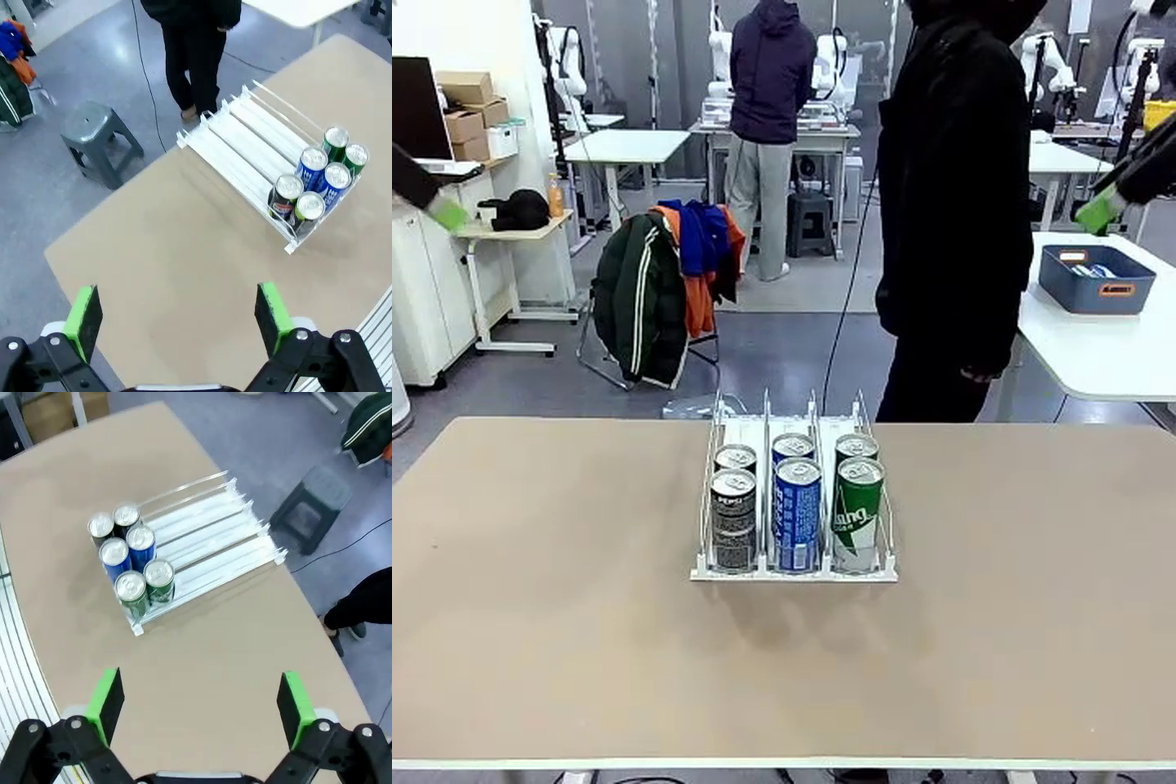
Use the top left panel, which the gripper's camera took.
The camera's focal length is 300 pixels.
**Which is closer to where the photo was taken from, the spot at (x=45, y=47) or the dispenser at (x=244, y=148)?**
dispenser at (x=244, y=148)

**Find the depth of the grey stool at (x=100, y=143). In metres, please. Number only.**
1.45

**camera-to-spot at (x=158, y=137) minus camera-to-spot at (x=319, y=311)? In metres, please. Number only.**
1.35

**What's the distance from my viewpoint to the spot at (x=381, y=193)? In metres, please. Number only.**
0.61

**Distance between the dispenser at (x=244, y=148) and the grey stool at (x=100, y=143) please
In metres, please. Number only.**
0.98

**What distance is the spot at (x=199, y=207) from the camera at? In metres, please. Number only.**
0.65

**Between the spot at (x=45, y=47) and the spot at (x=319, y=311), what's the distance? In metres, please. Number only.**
3.36

